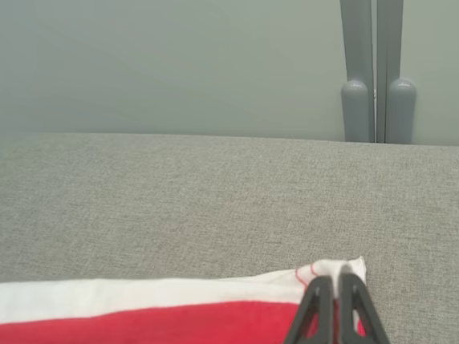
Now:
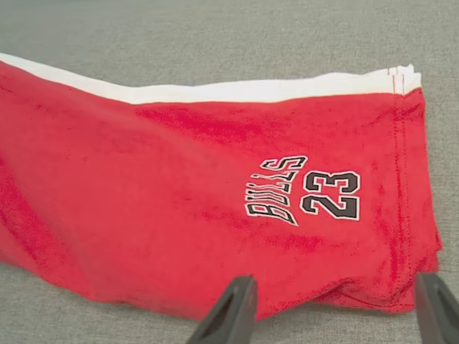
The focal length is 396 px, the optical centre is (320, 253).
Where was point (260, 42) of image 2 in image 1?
[243, 256]
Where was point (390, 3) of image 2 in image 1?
[404, 203]
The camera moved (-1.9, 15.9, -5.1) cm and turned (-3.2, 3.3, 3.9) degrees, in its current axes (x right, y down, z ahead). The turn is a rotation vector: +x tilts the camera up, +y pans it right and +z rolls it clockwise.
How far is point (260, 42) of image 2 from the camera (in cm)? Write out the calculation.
In image 1: (243, 256)
Lens distortion: small
Corrected for the turn = (243, 256) rotated by (3.2, -3.3, -3.9) degrees = (219, 240)
Disparity in y = 240 - 42 = 198 px
Pixels from centre = 240 - 253 = -13 px
Depth = (focal length · move down - pixels from centre · move ahead) / disparity = (396 · 15.9 - (-13) · (-5.1)) / 198 = (6296.4 - 66.3) / 198 = 6230.1 / 198 = 31.5 cm
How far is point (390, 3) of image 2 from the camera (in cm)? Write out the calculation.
In image 1: (404, 203)
Lens distortion: small
Corrected for the turn = (404, 203) rotated by (3.2, -3.3, -3.9) degrees = (377, 176)
Disparity in y = 176 - 3 = 173 px
Pixels from centre = 176 - 253 = -77 px
Depth = (focal length · move down - pixels from centre · move ahead) / disparity = (396 · 15.9 - (-77) · (-5.1)) / 173 = (6296.4 - 392.7) / 173 = 5903.7 / 173 = 34.1 cm
